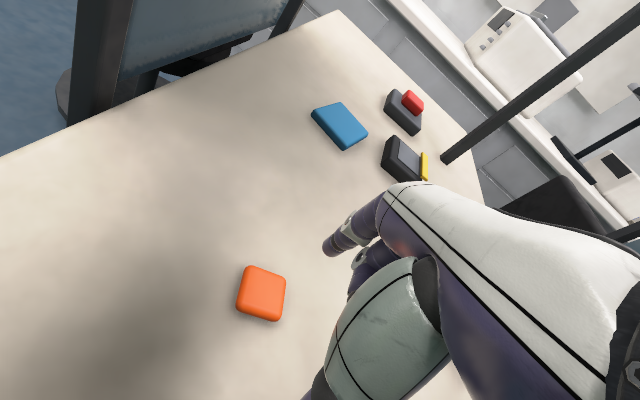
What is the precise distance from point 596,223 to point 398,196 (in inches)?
43.61

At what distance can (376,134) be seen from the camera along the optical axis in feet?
2.180

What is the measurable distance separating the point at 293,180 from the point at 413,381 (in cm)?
34.5

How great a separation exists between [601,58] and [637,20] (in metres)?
2.504

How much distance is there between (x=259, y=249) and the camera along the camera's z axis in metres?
0.315

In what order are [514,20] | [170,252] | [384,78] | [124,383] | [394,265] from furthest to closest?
1. [514,20]
2. [384,78]
3. [170,252]
4. [124,383]
5. [394,265]

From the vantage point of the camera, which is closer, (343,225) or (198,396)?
(343,225)

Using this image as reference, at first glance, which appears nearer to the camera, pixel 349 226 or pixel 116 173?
pixel 349 226

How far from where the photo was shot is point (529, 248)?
60 mm

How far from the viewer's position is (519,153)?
5.939ft

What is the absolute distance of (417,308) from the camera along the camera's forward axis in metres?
0.075

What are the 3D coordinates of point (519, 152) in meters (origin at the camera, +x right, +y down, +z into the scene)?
(1.196, -0.285, 1.807)

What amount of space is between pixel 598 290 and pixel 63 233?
0.290 m

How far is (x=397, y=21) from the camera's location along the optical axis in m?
1.593

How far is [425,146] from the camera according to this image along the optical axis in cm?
81.8

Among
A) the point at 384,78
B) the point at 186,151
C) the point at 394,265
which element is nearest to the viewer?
the point at 394,265

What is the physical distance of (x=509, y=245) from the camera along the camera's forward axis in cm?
6.3

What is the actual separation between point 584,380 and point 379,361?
44 millimetres

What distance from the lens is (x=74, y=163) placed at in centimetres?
25.3

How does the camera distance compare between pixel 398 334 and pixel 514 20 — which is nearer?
pixel 398 334

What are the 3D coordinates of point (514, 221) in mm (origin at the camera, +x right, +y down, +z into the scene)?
(47, 5, 73)

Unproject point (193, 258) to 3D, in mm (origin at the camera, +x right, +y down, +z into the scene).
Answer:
(-112, 52, 268)

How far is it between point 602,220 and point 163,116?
8.349ft
